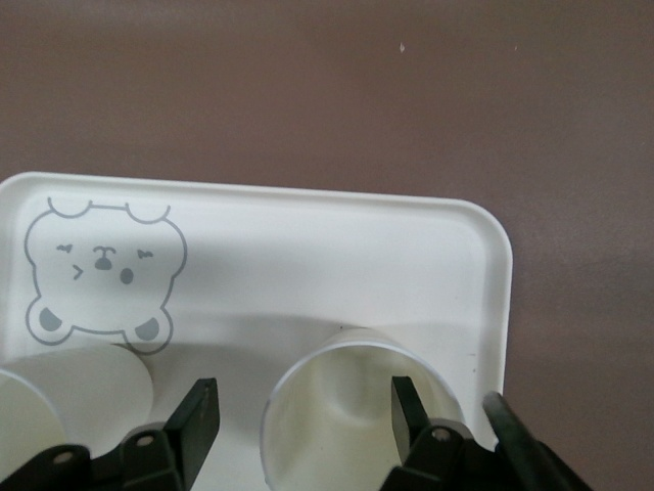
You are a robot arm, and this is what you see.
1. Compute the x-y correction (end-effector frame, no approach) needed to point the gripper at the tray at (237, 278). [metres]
left: 0.043 m; up: 0.033 m
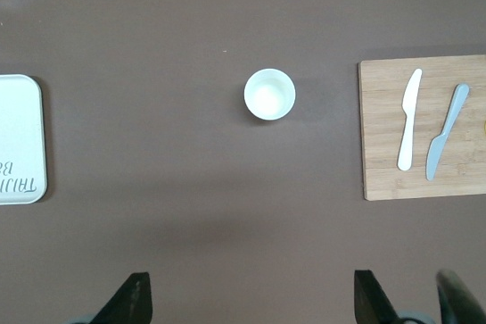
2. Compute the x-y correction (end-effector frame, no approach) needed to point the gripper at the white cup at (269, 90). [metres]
right: 0.006 m; up: 0.110 m
